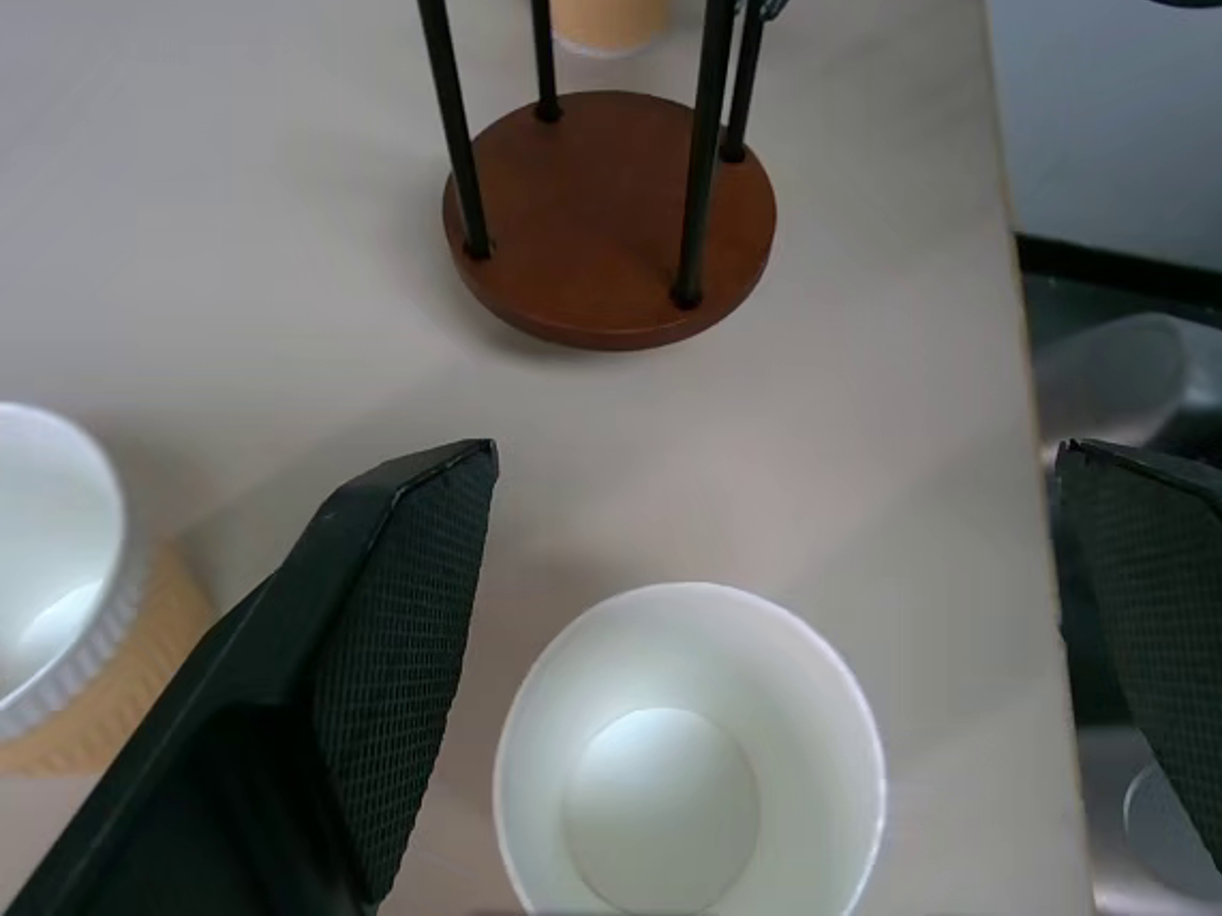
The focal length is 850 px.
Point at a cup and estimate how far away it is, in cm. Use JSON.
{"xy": [692, 756], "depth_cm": 24.1}
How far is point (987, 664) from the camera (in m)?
0.263
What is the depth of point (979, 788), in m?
0.245
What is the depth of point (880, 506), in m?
0.285
